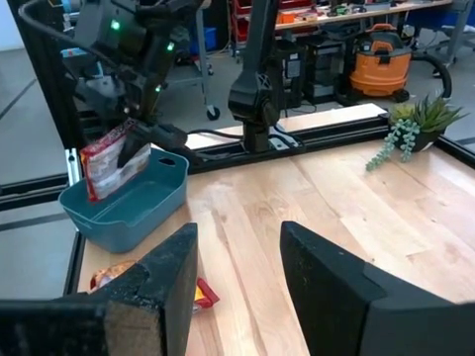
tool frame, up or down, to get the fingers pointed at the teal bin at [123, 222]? Down.
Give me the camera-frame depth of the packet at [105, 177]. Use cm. 48 cm.
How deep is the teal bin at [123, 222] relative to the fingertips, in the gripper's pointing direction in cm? 32 cm.
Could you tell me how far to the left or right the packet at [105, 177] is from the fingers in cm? Left by 16 cm.
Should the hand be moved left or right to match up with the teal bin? Left.
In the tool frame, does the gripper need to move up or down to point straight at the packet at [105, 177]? Down.
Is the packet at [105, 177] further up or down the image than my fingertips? Up.
